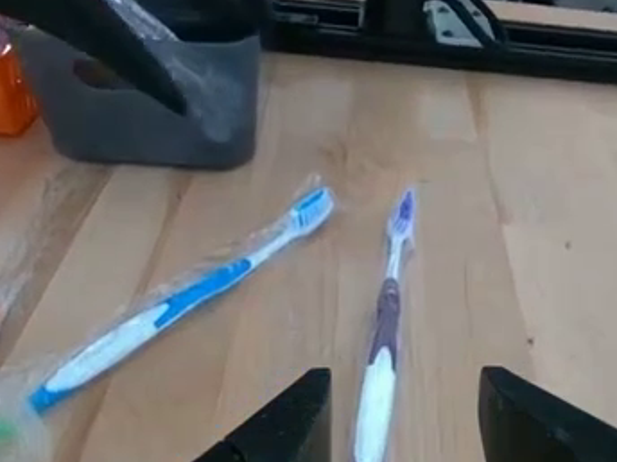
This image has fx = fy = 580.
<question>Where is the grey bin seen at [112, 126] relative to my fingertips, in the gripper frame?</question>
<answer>14.8 cm to the left, 2.9 cm up and 24.9 cm forward</answer>
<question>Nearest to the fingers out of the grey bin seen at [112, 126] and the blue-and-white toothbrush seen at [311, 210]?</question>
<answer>The blue-and-white toothbrush</answer>
